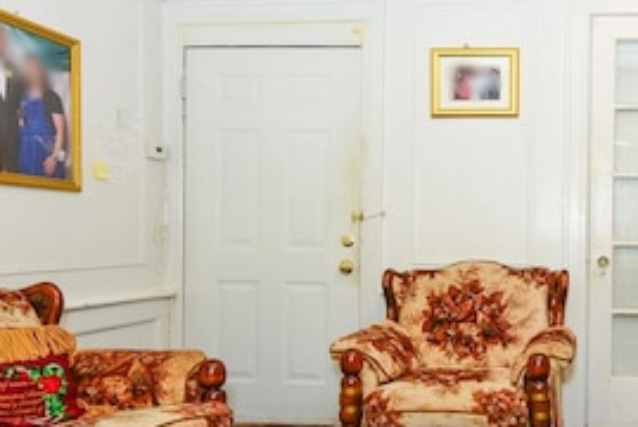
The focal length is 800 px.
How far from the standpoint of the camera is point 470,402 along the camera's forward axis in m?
2.81

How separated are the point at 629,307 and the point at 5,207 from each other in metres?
2.84

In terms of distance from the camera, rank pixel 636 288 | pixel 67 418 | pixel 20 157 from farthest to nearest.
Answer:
1. pixel 636 288
2. pixel 20 157
3. pixel 67 418

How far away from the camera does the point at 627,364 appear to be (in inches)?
151

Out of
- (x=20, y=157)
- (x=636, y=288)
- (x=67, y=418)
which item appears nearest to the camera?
(x=67, y=418)

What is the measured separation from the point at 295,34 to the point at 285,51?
10 cm

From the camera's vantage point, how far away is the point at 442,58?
4.04m

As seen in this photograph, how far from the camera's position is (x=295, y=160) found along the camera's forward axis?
4.22 m

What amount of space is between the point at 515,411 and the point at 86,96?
231cm

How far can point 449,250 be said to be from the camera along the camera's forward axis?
13.2ft

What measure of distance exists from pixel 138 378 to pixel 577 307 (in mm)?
2221

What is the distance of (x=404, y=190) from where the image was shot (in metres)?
4.06

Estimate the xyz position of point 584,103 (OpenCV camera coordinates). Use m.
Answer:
(1.32, -0.55, 3.88)

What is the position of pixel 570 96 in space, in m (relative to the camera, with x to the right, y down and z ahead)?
(1.25, -0.58, 3.89)

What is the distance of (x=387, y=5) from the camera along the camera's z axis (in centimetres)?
411

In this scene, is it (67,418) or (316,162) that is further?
(316,162)

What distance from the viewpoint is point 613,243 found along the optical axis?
3.87 metres

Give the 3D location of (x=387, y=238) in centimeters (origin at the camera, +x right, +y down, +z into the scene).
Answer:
(36, 13, 408)

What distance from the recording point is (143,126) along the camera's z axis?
13.6 feet

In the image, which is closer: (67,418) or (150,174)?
(67,418)

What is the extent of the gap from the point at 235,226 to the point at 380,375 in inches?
60.9

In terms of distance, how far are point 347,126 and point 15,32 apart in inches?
62.9

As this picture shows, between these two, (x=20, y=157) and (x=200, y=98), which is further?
(x=200, y=98)
